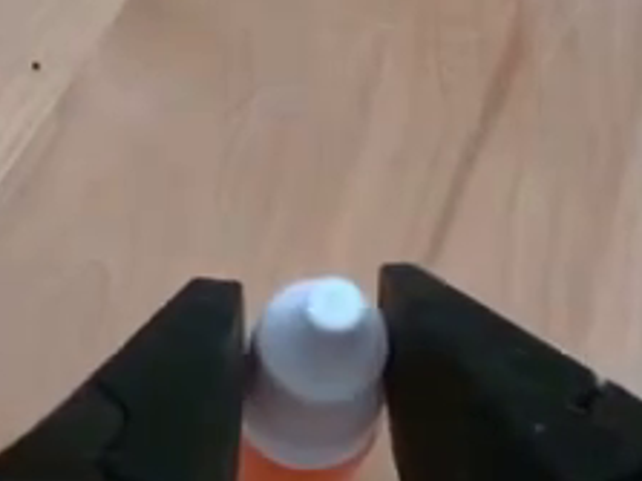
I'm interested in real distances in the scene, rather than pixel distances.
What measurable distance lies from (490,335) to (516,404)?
0.047 feet

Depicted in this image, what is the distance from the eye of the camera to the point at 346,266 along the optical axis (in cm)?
14.8

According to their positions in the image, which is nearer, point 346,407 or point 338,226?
point 346,407

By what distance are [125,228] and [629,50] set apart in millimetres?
100

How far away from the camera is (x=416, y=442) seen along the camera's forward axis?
9.5cm

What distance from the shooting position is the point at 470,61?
0.172m

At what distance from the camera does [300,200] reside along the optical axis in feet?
0.502

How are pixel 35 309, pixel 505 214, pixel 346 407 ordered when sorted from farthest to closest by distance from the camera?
1. pixel 505 214
2. pixel 35 309
3. pixel 346 407

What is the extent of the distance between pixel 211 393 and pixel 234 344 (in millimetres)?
15

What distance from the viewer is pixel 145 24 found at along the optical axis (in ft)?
0.541

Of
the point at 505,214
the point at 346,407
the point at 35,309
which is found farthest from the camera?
the point at 505,214

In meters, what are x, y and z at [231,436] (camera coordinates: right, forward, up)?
(-0.008, 0.087, -0.018)

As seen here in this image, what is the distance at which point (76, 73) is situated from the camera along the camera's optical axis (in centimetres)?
15.8

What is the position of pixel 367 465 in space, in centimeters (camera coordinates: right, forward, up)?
(0.6, 13.4, -3.0)

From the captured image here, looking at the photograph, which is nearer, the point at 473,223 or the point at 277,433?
the point at 277,433

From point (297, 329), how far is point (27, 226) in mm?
62

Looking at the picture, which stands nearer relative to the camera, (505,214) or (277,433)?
(277,433)

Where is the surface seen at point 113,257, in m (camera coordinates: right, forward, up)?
(-0.032, 0.143, -0.003)

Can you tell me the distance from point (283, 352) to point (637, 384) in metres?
0.069

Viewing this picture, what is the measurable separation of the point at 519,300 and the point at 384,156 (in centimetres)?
3.2

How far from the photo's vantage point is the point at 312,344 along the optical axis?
0.099 metres

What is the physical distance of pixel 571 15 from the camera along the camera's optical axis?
181 millimetres

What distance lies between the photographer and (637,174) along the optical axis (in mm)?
166
